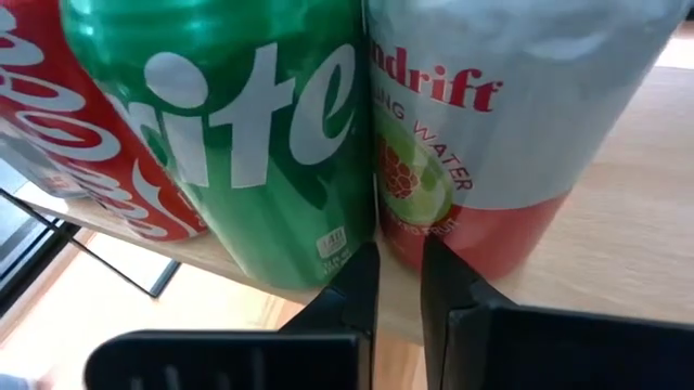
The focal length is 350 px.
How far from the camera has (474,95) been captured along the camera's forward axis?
67 millimetres

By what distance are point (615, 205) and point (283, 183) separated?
0.16 m

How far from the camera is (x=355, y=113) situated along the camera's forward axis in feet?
0.29

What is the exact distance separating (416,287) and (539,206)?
6.3cm

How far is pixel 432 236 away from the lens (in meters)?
0.11

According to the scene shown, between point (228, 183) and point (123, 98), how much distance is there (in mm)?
28

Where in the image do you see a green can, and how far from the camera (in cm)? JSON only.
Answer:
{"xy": [251, 130], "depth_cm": 7.4}

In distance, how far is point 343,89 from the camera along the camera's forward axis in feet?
0.26

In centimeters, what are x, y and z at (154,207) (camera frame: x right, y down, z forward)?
(-7.8, 0.4, 14.1)

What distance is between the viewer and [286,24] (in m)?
0.06

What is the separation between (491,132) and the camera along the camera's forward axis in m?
0.07

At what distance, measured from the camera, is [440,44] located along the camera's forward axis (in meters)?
0.06

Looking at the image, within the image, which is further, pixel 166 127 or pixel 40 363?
pixel 40 363

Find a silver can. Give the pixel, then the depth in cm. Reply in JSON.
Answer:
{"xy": [488, 120], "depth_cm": 7.1}

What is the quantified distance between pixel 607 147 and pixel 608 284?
0.265ft

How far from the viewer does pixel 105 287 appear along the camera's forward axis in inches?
12.85

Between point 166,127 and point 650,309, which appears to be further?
point 650,309

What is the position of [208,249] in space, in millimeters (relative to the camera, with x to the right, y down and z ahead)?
(-66, 24, 165)

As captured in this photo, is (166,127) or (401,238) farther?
(401,238)
